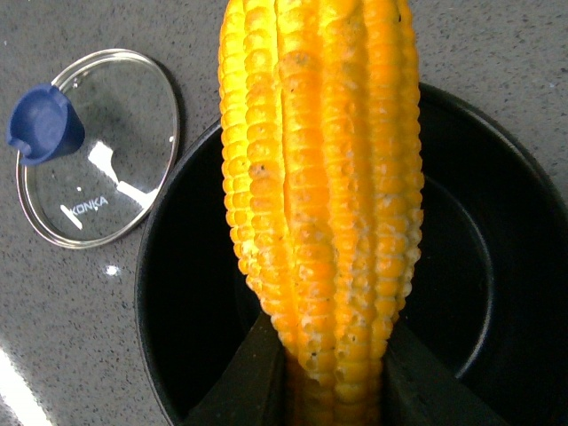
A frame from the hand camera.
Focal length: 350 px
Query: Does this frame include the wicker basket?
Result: no
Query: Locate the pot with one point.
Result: (479, 267)
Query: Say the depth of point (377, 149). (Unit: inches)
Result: around 2.8 inches
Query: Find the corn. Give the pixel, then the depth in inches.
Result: (321, 196), 2.8 inches
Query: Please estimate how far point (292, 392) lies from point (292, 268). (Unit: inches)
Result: around 1.1 inches
